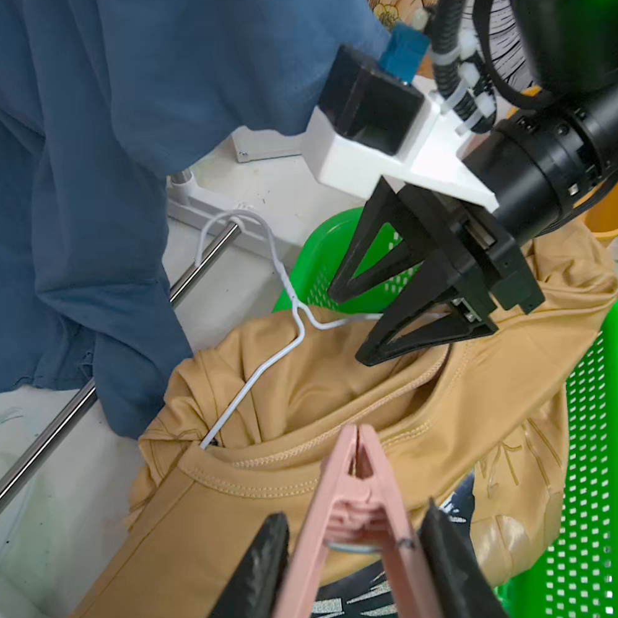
fingertip-to-pale pink clothespin distance: 0.011 metres
tool tip to the tan-mustard cloth t-shirt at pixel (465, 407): 0.192 metres
